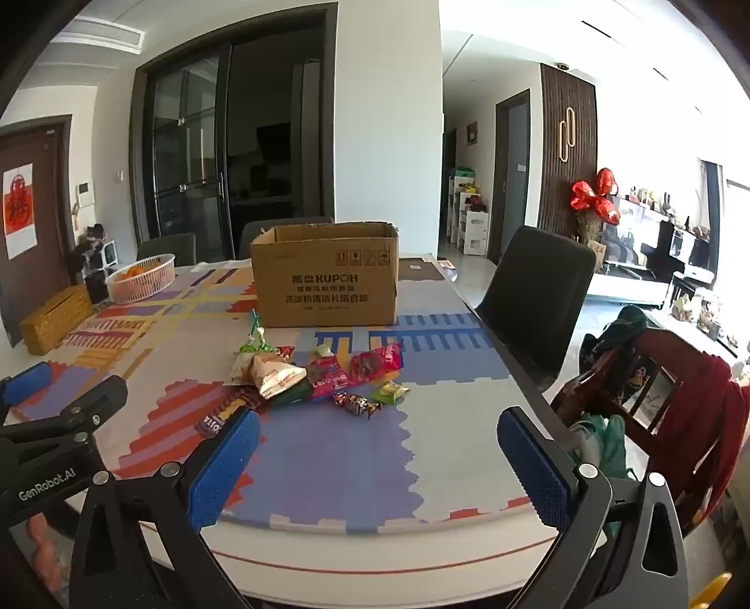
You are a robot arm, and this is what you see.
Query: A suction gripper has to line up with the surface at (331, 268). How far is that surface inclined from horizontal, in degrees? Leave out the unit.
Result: 88
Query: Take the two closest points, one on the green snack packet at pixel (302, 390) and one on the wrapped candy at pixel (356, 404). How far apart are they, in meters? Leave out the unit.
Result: 0.027
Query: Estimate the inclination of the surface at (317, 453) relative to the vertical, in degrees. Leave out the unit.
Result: 90
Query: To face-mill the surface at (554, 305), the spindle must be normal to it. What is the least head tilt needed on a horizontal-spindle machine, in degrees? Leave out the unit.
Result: 17
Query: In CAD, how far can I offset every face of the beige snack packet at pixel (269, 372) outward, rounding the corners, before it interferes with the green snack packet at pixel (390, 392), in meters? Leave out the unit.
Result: 0.080
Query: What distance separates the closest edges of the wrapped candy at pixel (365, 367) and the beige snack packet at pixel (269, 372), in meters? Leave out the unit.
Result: 0.058
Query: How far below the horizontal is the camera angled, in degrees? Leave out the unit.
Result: 25
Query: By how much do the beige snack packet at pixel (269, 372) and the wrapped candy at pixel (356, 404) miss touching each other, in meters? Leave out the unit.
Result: 0.041
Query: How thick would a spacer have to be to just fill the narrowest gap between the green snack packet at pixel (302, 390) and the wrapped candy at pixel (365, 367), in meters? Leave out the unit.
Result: 0.056
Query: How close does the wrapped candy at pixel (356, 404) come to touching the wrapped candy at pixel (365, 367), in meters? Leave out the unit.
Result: 0.032
